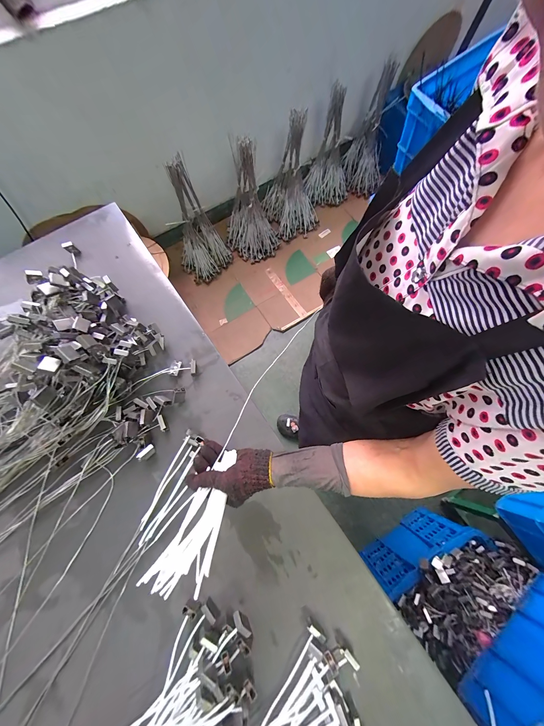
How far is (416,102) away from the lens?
852mm

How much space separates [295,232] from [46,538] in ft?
5.714

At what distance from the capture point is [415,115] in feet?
2.866

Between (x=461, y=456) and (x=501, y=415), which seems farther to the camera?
(x=461, y=456)

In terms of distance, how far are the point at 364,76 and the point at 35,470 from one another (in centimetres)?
211.3

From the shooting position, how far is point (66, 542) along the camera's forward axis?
0.504 metres

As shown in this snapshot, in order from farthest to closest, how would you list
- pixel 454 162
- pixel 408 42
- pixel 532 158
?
pixel 408 42
pixel 454 162
pixel 532 158

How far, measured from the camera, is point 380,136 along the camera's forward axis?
1399 mm

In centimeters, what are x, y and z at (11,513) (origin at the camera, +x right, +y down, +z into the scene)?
(-54.7, 31.7, 52.2)

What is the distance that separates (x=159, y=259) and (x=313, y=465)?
1233 mm

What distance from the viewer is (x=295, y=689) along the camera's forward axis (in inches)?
16.84

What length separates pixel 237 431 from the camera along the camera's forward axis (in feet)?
1.830

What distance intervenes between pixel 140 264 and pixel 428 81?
1.127m

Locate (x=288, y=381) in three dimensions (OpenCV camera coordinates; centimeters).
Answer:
(9.3, 10.4, 138.5)

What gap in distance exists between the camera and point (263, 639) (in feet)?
1.487

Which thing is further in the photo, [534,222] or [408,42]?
[408,42]

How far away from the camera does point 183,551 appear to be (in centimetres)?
35.6

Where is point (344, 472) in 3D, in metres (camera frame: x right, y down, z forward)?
(0.108, 0.165, 0.374)

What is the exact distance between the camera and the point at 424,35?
1.262 meters

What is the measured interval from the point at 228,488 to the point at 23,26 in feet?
4.468

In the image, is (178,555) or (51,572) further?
(51,572)

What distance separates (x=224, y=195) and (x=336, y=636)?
1874 mm

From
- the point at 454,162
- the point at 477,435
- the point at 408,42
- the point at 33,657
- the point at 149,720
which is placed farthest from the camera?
the point at 408,42
